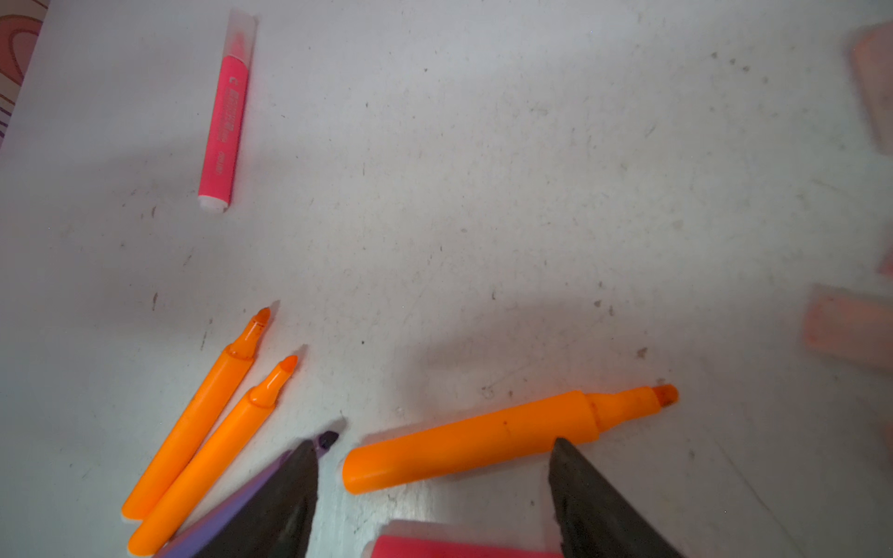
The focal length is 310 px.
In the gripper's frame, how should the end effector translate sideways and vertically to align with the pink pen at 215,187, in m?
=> 0.134 to the left, 0.049 up
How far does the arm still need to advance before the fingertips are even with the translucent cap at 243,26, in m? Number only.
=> 0.210
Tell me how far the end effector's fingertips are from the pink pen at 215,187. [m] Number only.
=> 0.194
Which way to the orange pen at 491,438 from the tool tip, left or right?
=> right
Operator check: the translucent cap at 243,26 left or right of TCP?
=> left
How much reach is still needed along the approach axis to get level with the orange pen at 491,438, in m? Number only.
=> 0.012
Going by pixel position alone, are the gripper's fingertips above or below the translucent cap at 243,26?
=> below
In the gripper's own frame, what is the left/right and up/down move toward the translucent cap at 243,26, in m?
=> 0.136 to the left, 0.139 up
